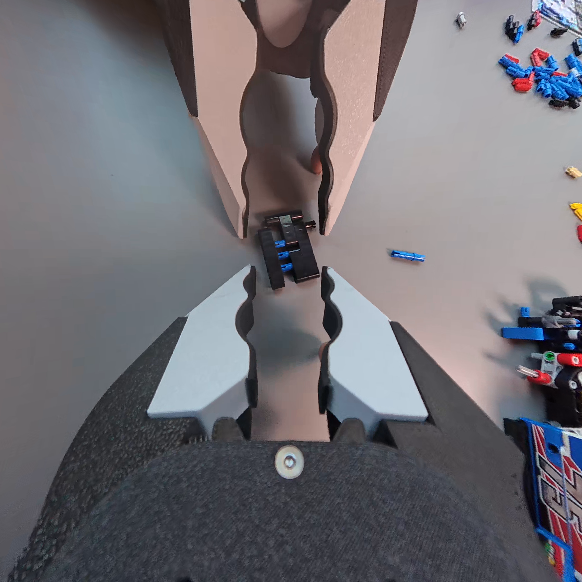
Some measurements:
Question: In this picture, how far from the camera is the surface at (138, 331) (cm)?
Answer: Around 13.8 cm.

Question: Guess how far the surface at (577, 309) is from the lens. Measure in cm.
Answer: Around 18.5 cm.

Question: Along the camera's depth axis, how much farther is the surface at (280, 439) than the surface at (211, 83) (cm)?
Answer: Around 4.3 cm.

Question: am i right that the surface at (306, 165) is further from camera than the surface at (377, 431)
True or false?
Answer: True.

